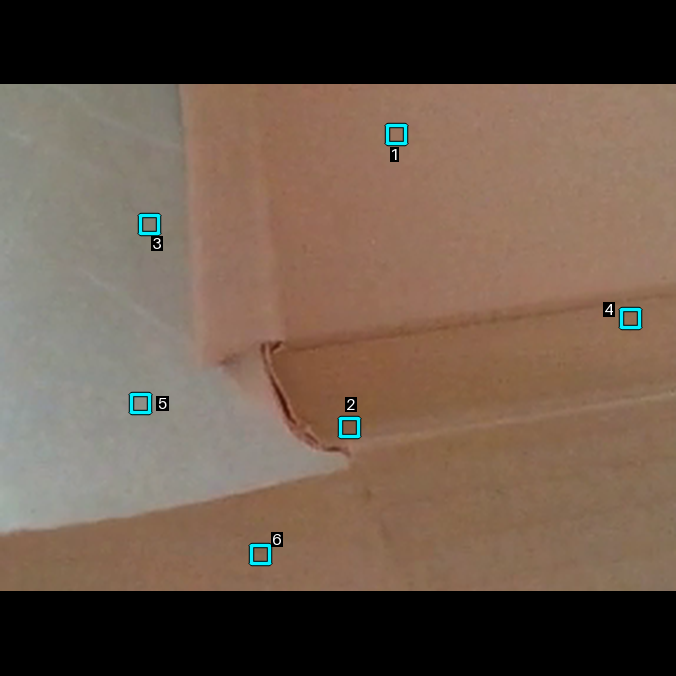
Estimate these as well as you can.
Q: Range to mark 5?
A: 10.9 centimetres.
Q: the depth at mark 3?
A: Estimated at 11.0 centimetres.
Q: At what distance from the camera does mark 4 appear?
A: Looks like 11.9 centimetres.
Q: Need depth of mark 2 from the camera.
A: Somewhere near 10.7 centimetres.
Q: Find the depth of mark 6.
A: Around 10.8 centimetres.
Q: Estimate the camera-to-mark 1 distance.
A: Close to 11.4 centimetres.
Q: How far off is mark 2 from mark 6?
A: It's about 1.8 centimetres.
